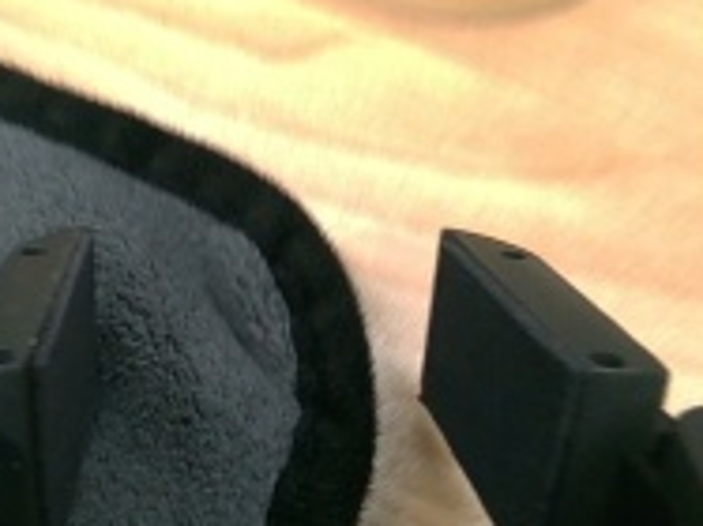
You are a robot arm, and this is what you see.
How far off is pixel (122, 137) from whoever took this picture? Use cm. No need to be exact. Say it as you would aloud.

Twelve centimetres

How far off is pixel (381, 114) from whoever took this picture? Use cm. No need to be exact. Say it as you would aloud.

Fourteen centimetres

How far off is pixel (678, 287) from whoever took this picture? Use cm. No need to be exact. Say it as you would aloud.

Thirteen centimetres

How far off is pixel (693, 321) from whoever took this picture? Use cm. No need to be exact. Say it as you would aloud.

Thirteen centimetres

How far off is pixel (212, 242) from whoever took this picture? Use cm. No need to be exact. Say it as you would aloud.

Ten centimetres

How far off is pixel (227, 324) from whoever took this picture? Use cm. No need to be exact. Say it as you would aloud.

Ten centimetres

